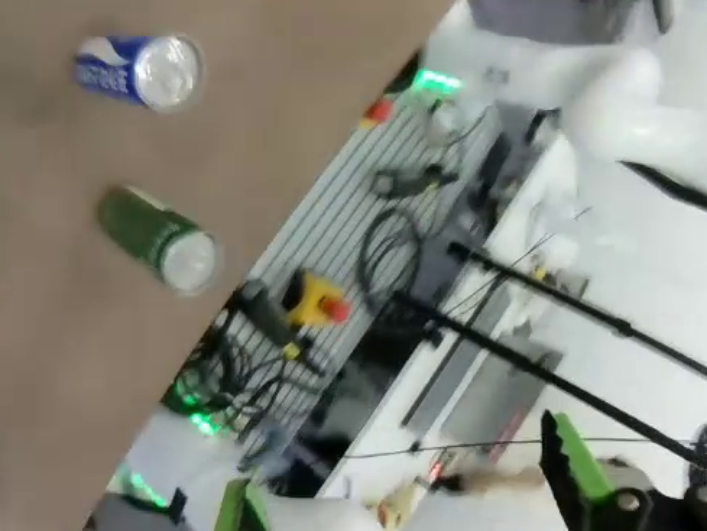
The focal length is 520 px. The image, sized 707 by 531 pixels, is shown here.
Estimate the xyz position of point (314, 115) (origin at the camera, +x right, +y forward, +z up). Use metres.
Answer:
(-0.046, 0.594, 0.176)

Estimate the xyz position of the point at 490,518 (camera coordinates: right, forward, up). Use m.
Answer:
(0.512, 1.744, -0.936)

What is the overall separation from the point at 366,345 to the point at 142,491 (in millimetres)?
592

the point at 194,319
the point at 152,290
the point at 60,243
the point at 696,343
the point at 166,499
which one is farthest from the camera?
the point at 696,343

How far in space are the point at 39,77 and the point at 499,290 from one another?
117.0cm

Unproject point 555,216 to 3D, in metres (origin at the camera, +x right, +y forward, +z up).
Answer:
(0.566, 1.391, 0.143)

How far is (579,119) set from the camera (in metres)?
0.703

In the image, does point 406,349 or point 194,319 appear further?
point 406,349

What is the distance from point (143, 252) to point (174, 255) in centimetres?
2.9

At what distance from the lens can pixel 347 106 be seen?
0.626 m

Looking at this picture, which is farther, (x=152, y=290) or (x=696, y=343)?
(x=696, y=343)

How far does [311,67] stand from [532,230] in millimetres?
920

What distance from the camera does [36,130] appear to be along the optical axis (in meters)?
0.367

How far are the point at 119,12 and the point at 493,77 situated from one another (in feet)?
2.014

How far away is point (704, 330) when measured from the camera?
1975 mm

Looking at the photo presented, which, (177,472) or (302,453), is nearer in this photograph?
(177,472)

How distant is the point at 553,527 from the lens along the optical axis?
5.334 ft

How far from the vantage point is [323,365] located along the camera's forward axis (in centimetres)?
104.8

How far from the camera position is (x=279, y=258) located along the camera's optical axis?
2.786ft

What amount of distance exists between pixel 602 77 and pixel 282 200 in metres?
0.499

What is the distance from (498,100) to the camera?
0.849 m

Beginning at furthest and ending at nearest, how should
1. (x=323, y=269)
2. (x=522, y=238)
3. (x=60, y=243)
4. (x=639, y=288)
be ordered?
(x=639, y=288), (x=522, y=238), (x=323, y=269), (x=60, y=243)

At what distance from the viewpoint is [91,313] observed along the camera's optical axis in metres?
0.474
